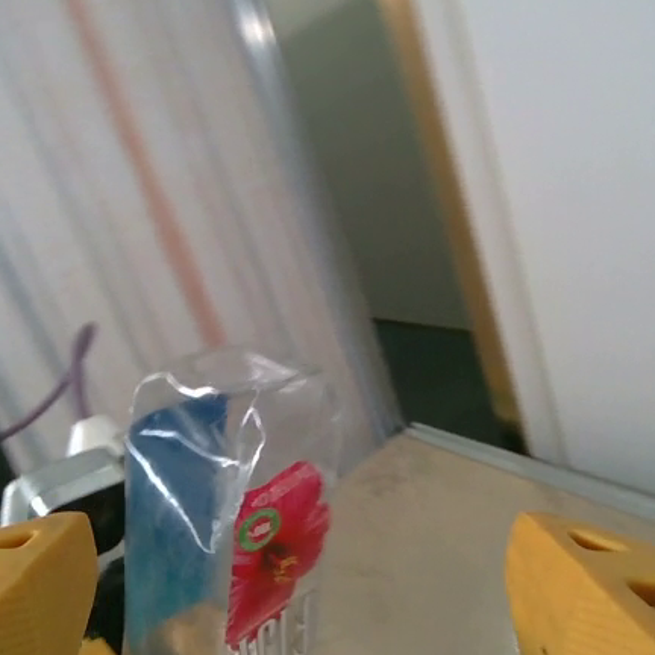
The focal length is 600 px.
Distance the end effector must still advance to come level with the red flower label?
0.055 m

What's the sideways correction so the jaws line up with the red flower label?
0.006 m left

